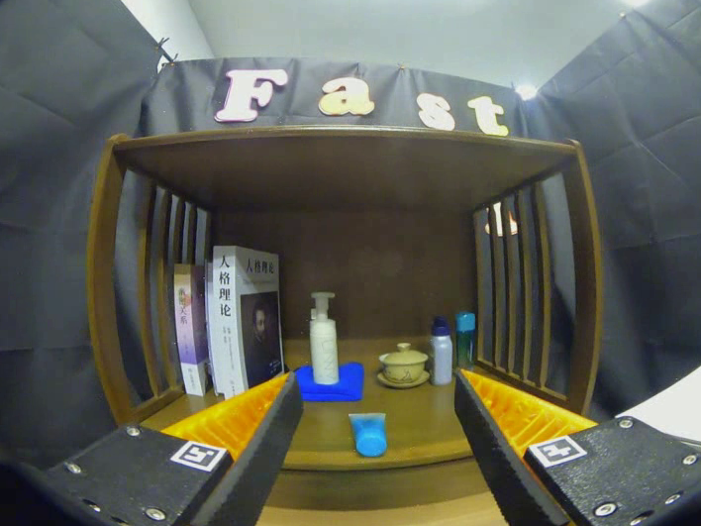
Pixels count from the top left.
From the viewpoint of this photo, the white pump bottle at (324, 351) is fifty-one centimetres away.
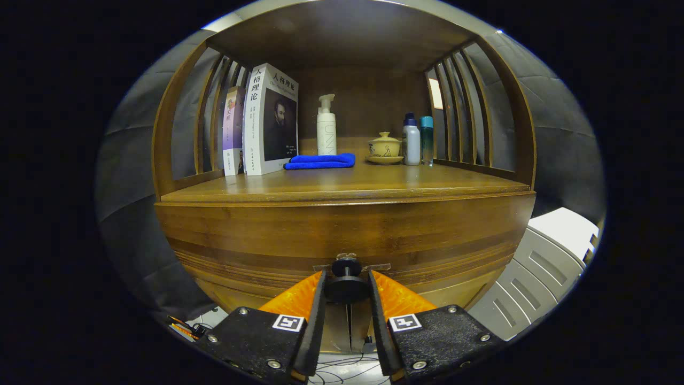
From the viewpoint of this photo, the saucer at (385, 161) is thirty-six centimetres away.
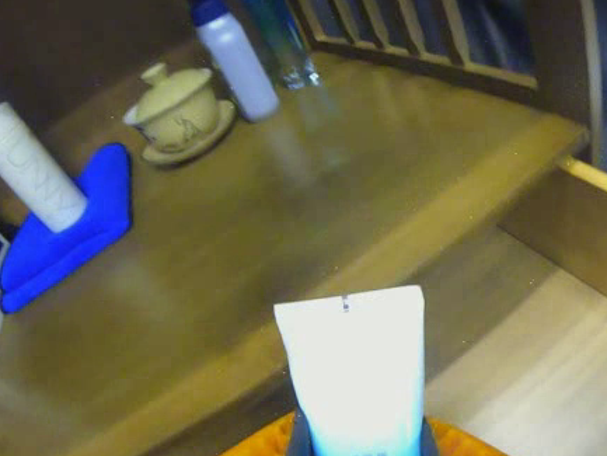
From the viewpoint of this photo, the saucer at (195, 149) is thirty-six centimetres away.
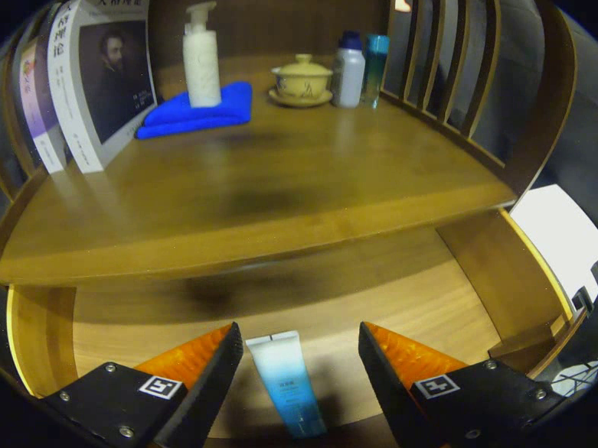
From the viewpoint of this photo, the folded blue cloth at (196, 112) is twenty-four centimetres away.
